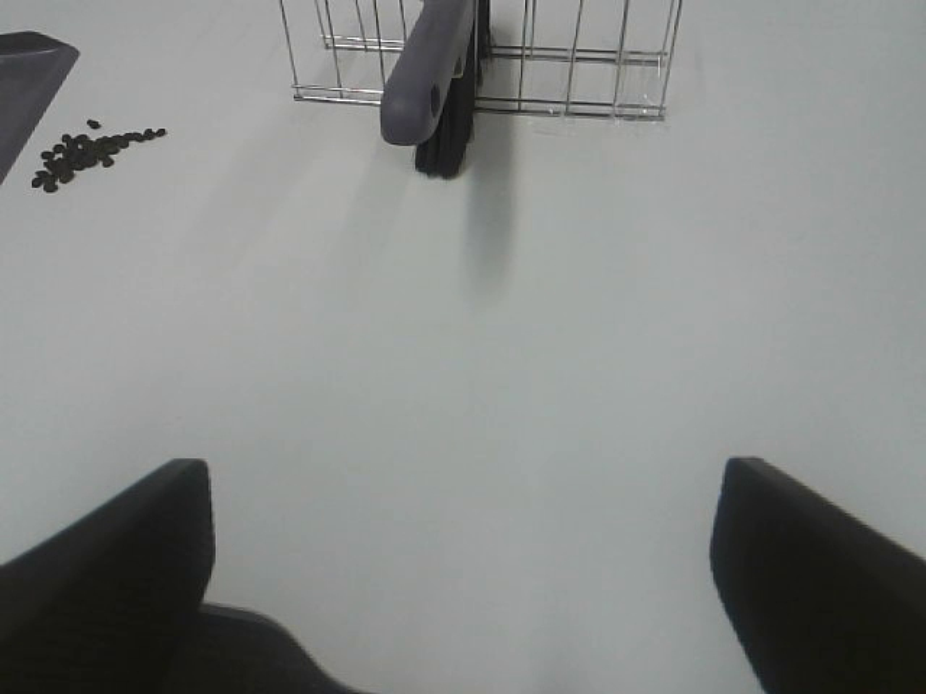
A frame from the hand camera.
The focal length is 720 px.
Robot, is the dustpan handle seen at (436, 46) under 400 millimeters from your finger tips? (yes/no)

yes

